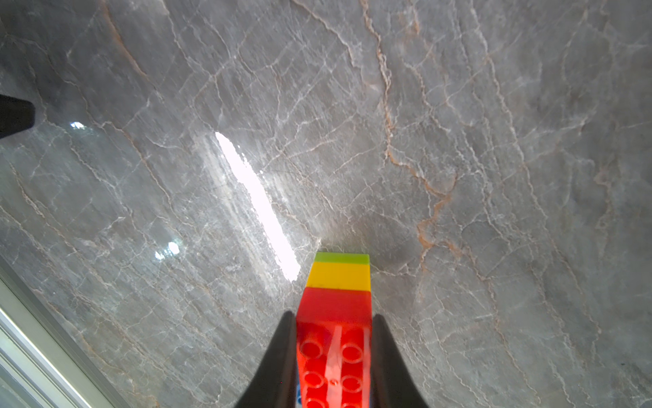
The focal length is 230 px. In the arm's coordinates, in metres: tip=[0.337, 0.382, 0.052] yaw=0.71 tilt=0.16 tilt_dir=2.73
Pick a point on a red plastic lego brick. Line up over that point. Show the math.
Red plastic lego brick: at (333, 315)
Spot straight below the gripper: (333, 328)
Error right in the image ≈ 0.000 m
Error up in the image ≈ 0.005 m
Image right, in the arm's axes = (cos(yaw), sin(yaw)) = (cos(0.71), sin(0.71)) = (0.758, 0.652)
Image up, in the arm's axes = (-sin(yaw), cos(yaw)) = (-0.652, 0.758)
Move = error right × image right + error up × image up = 0.000 × (0.758, 0.652) + 0.005 × (-0.652, 0.758) = (-0.003, 0.004) m
Goal = tip + move = (0.337, 0.382) + (-0.003, 0.004) = (0.334, 0.386) m
Distance to move = √((-0.003)² + 0.004²) = 0.005 m
Already lined up (within 0.02 m)? 0.005 < 0.02, so yes
